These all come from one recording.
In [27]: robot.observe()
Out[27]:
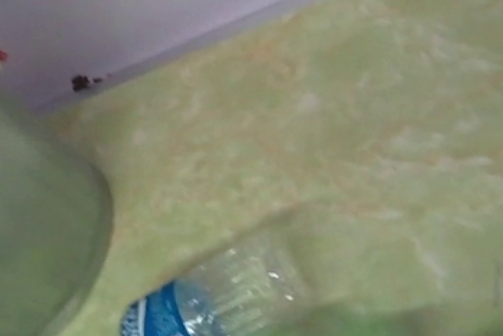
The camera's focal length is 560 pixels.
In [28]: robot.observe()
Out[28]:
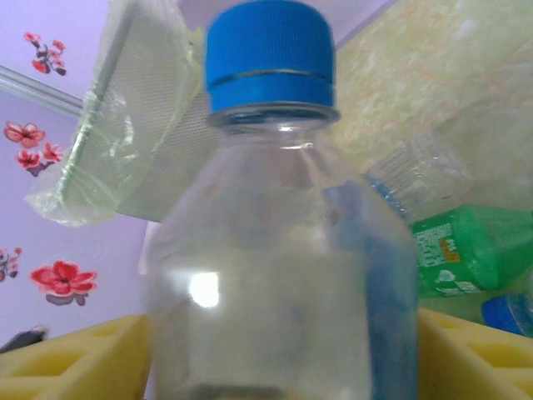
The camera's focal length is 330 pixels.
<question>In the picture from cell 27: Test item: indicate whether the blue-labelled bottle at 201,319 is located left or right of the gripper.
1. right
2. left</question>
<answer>2. left</answer>
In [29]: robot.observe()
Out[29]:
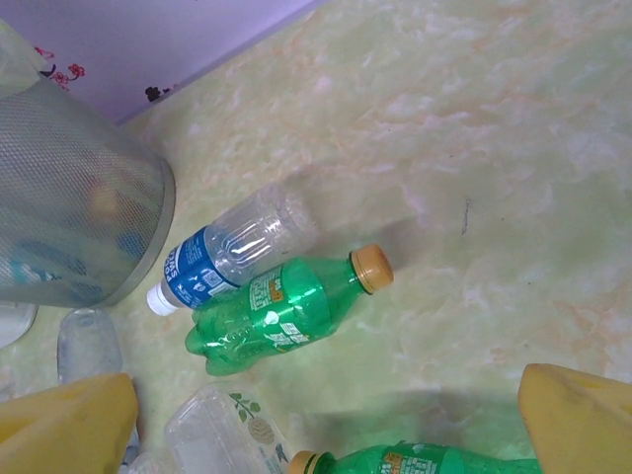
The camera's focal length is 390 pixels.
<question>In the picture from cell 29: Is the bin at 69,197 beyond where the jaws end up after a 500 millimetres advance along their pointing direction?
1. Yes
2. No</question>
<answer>2. No</answer>
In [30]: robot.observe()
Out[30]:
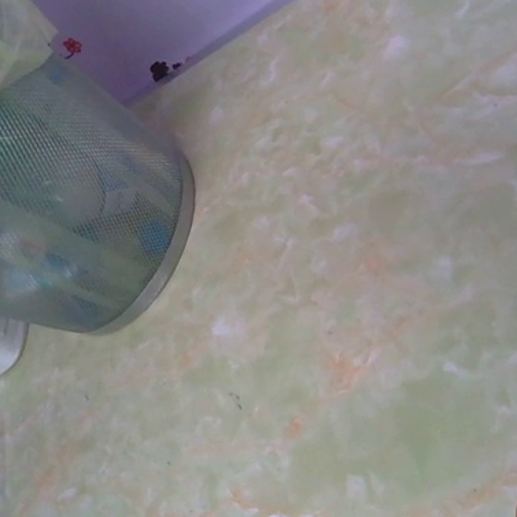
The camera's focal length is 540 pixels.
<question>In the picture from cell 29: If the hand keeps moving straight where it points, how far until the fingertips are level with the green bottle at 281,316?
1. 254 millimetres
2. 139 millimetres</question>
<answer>2. 139 millimetres</answer>
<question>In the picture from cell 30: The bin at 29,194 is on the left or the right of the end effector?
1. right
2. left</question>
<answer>2. left</answer>
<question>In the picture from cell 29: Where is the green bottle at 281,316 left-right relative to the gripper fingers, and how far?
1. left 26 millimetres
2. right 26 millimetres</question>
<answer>1. left 26 millimetres</answer>
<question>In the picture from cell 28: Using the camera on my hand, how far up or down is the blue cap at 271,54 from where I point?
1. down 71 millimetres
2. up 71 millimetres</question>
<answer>2. up 71 millimetres</answer>
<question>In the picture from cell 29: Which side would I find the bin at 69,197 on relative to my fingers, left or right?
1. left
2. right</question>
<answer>1. left</answer>
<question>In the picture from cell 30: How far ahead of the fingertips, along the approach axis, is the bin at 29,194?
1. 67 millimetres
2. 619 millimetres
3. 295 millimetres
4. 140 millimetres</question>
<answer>3. 295 millimetres</answer>
